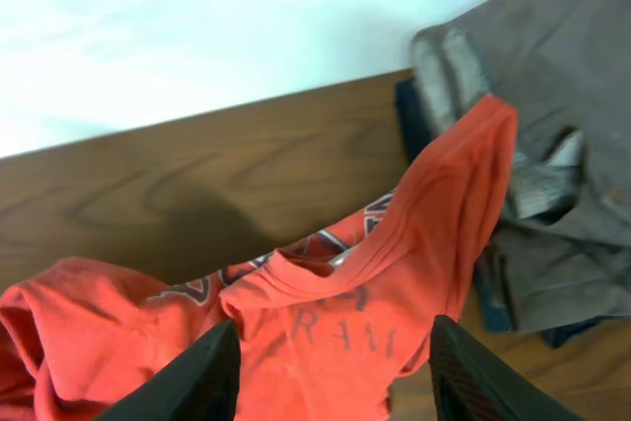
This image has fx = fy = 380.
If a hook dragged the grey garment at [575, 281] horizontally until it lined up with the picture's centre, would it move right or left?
Left.

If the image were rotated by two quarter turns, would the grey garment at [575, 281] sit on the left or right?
Left.

